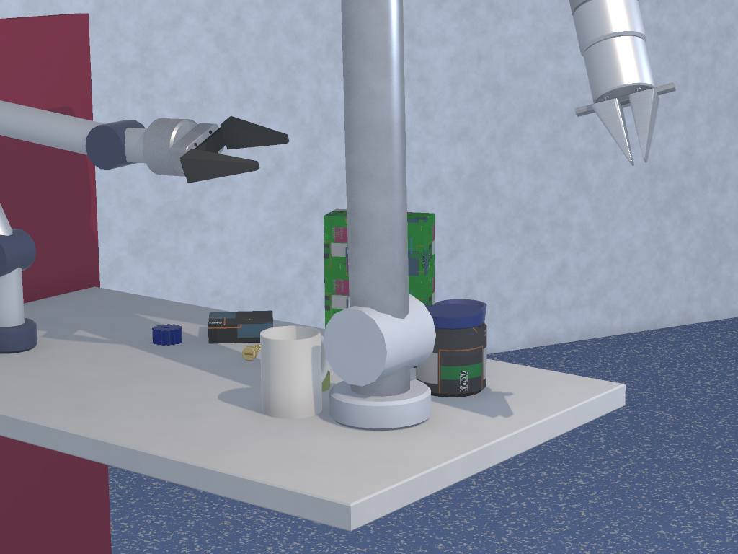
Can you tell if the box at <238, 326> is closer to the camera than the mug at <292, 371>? Nope.
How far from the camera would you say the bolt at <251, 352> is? Around 2.28 metres.
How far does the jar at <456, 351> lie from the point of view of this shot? Around 2.08 metres.
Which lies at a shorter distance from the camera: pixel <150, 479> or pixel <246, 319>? Pixel <246, 319>.
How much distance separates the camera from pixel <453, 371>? Around 2.09 metres.
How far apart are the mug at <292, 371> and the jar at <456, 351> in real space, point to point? Around 0.21 metres.
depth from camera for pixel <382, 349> Around 1.94 metres.
